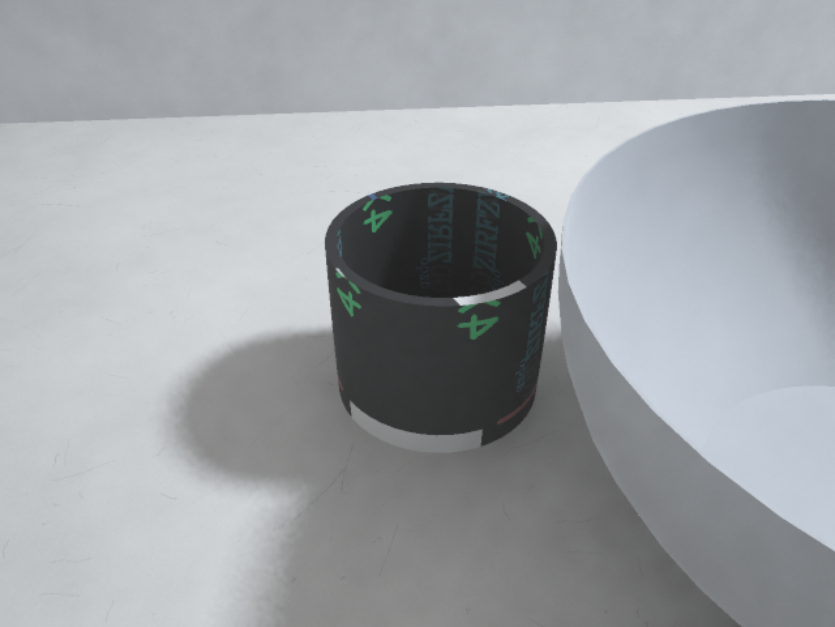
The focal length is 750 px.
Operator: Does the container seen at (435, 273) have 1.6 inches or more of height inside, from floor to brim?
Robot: Yes
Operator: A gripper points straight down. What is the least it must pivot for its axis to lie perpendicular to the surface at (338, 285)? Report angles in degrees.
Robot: 89
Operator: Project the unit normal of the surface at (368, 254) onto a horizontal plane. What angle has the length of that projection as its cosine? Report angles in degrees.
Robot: 0
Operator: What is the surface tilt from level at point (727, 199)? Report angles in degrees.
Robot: 71
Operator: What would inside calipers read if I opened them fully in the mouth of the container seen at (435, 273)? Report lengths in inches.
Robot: 2.9
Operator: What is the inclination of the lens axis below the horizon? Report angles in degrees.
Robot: 37
